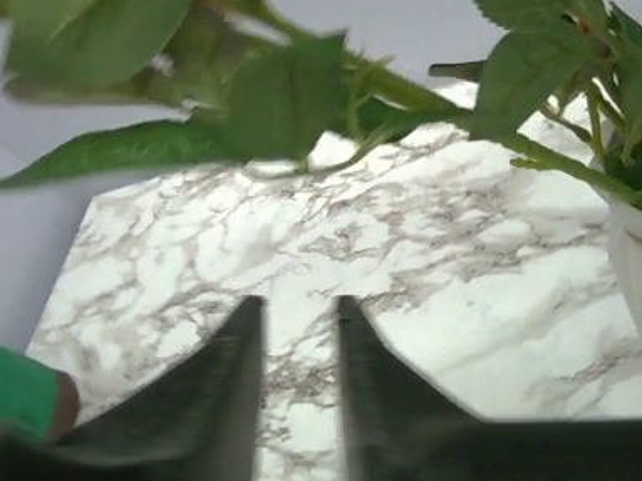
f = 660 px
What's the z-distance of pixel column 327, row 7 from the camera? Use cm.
61.5 cm
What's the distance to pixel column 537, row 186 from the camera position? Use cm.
54.0 cm
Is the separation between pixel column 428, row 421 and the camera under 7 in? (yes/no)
Yes
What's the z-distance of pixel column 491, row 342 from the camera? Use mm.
486 mm
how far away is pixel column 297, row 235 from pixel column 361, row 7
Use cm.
22.9 cm
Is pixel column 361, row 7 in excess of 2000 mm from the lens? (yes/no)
No
